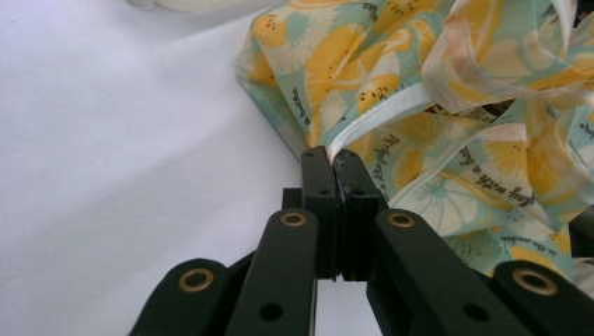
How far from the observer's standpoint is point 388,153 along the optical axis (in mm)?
157

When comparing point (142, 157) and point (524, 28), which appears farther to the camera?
point (142, 157)

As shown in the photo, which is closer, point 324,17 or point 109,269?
point 109,269

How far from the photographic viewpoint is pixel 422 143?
15.3cm

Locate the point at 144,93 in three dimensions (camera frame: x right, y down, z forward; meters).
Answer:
(-0.074, -0.036, 0.147)

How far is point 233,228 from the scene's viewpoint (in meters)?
0.140

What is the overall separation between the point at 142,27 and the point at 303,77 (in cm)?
9.3

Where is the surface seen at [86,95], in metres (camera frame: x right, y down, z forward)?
(-0.094, -0.032, 0.135)

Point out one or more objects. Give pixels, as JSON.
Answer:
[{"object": "white hem strip", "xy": [378, 115]}]

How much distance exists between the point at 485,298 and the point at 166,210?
0.391ft

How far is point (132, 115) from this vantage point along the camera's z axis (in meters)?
0.140

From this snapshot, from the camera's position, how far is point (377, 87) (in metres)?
0.128

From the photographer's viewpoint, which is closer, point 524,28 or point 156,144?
point 524,28

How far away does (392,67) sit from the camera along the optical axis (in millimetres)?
141

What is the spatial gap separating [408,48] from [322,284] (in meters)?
0.120

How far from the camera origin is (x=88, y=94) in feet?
0.445

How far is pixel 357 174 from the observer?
9.5 cm

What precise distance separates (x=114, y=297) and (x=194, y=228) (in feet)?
0.123
